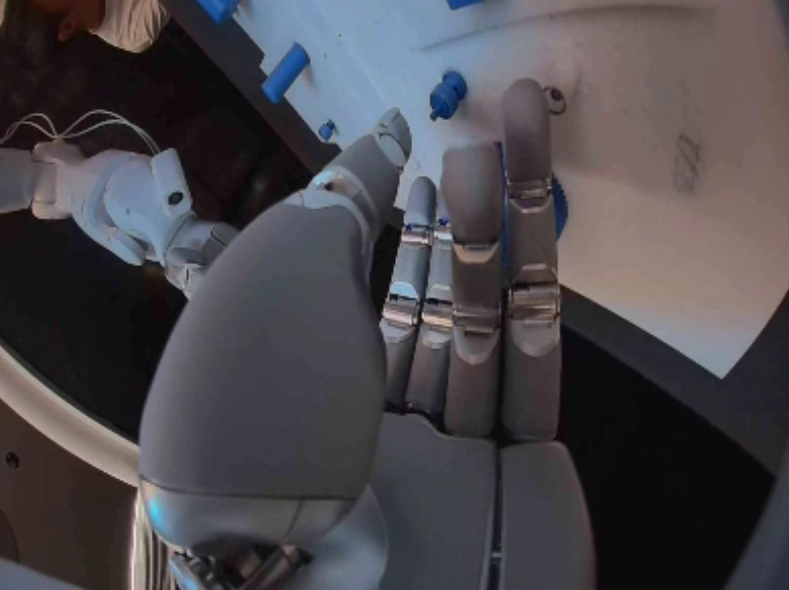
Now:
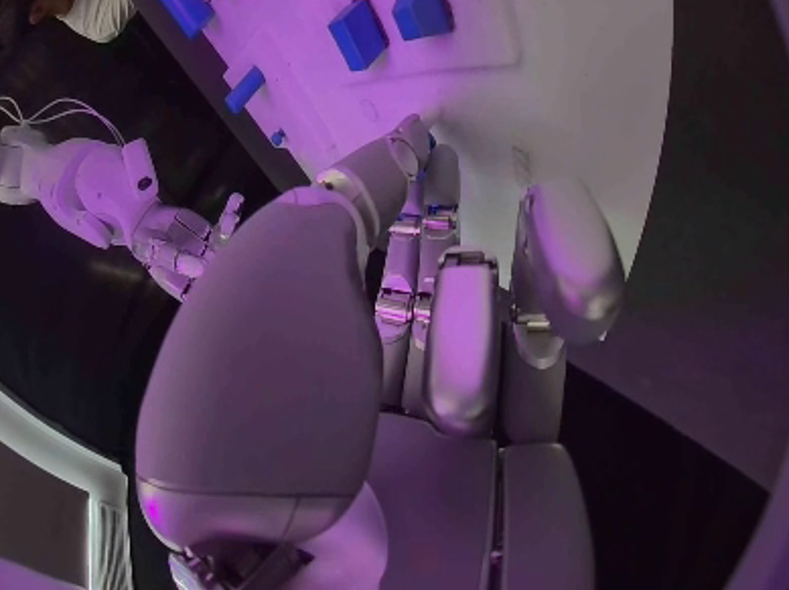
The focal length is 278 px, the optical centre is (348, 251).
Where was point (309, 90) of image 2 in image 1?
[367, 65]
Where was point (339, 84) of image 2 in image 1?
[411, 47]
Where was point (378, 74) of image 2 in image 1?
[483, 19]
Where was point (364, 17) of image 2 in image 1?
out of view
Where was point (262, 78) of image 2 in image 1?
[306, 56]
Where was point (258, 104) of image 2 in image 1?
[301, 91]
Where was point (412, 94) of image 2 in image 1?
[531, 53]
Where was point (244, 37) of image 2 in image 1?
[280, 11]
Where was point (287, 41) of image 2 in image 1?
[336, 2]
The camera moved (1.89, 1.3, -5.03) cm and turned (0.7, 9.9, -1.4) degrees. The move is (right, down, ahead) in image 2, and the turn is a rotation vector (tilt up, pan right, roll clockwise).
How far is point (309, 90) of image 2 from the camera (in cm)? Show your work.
Same point in image 1: (367, 65)
Lens distortion: too large to triangulate
Estimated depth ≈ 21.6 cm
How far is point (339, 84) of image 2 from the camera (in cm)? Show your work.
Same point in image 1: (411, 47)
Lens distortion: too large to triangulate
Estimated depth ≈ 17.6 cm
